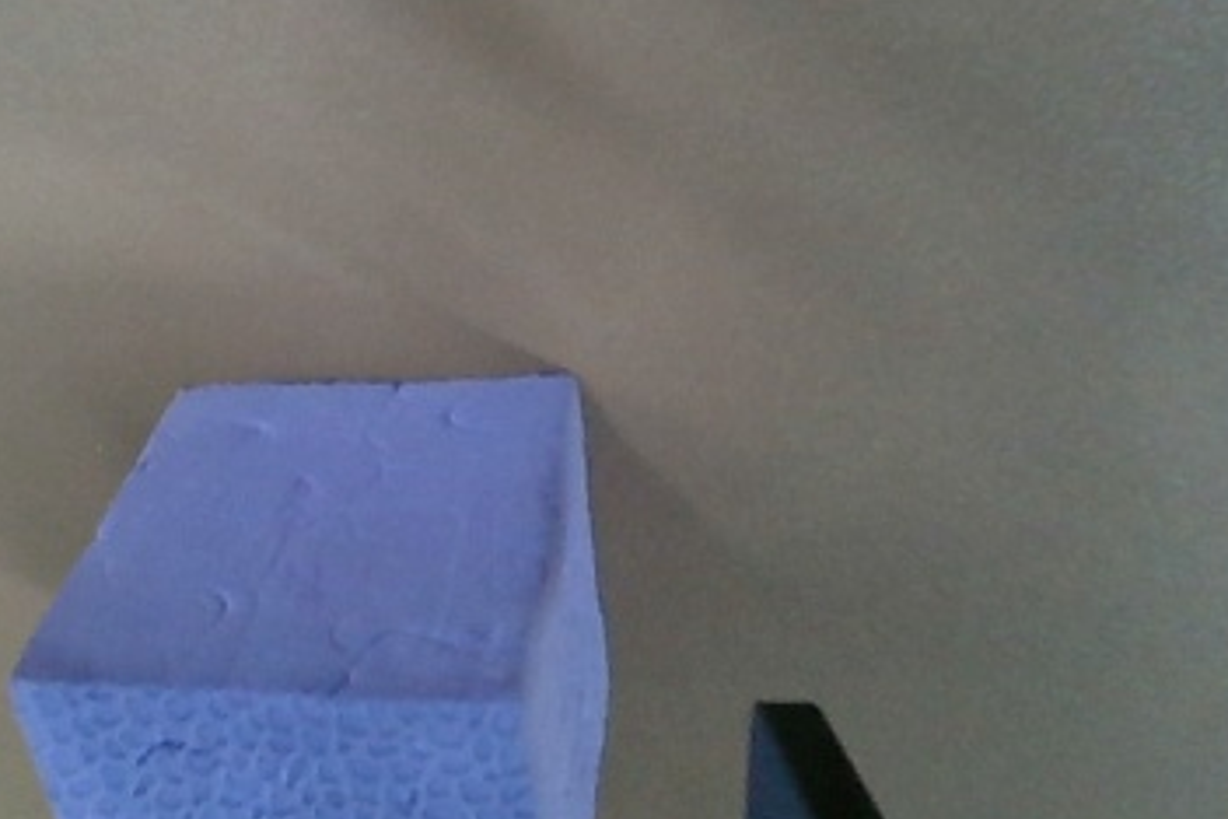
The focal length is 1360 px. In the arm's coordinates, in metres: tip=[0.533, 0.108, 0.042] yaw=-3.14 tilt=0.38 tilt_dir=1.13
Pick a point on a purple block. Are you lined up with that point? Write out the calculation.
Purple block: at (313, 677)
Going straight down, the gripper lands at: (352, 769)
Error right in the image ≈ -0.002 m
Error up in the image ≈ 0.021 m
Image right, in the arm's axes = (cos(yaw), sin(yaw)) = (cos(-3.14), sin(-3.14)) = (-1.000, -0.002)
Image up, in the arm's axes = (-sin(yaw), cos(yaw)) = (0.002, -1.000)
Move = error right * image right + error up * image up = -0.002 * (-1.000, -0.002) + 0.021 * (0.002, -1.000) = (0.002, -0.021) m
New position = tip + move = (0.533, 0.108) + (0.002, -0.021) = (0.535, 0.087) m
Length of the move = sqrt(0.002^2 + (-0.021)^2) = 0.021 m
Lined up (within 0.02 m)? 0.021 >= 0.02, so no
